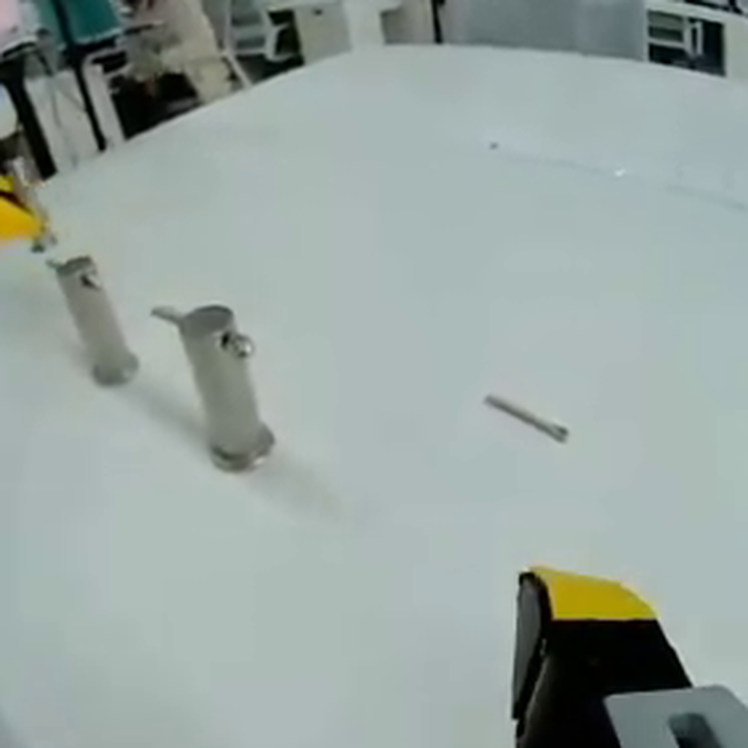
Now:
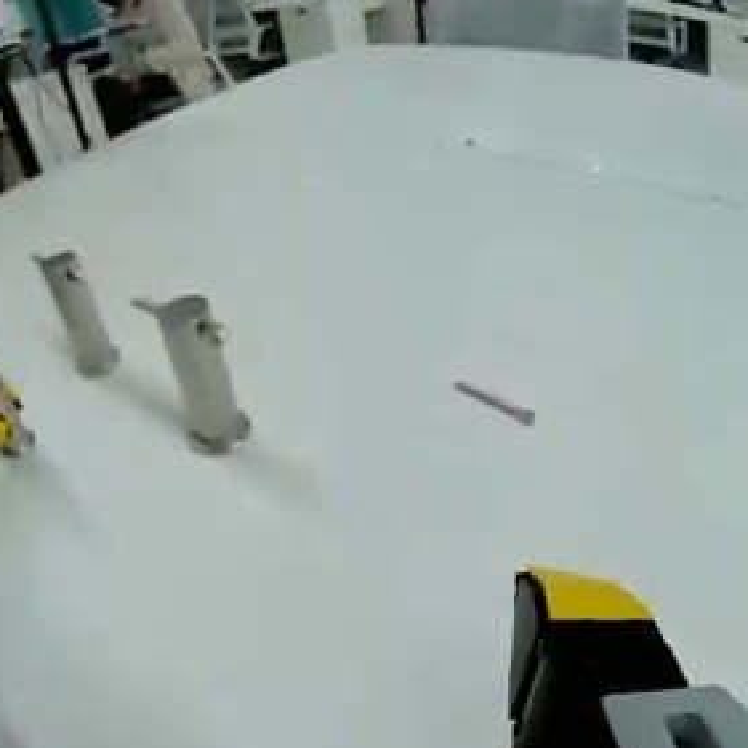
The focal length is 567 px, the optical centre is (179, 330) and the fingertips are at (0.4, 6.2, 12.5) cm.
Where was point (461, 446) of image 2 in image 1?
[485, 460]
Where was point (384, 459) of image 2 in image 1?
[410, 474]
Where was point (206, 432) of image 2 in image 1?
[228, 448]
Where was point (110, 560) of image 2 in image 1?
[125, 577]
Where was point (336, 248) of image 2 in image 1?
[359, 254]
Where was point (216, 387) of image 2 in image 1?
[240, 401]
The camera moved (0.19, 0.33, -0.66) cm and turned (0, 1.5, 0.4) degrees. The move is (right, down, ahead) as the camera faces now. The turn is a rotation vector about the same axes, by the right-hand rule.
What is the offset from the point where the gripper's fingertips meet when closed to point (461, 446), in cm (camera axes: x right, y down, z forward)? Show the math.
Match in image 1: (485, 460)
Lens distortion: too large to triangulate
Depth by eye ≈ 19.4 cm
Right of the camera ≈ 10.8 cm
Down from the camera ≈ 4.4 cm
Offset = (right, down, depth) − fingertips = (10.8, 4.4, 19.4) − (0.4, 6.2, 12.5) = (10.4, -1.8, 6.9) cm
If I closed now, would that point be between the fingertips? no
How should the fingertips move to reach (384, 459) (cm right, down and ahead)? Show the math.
Match in image 1: (410, 474)
Lens distortion: too large to triangulate
Depth by eye ≈ 20.2 cm
Right of the camera ≈ 7.8 cm
Down from the camera ≈ 4.9 cm
Offset = (right, down, depth) − fingertips = (7.8, 4.9, 20.2) − (0.4, 6.2, 12.5) = (7.4, -1.3, 7.7) cm
If I closed now, would that point be between the fingertips? no
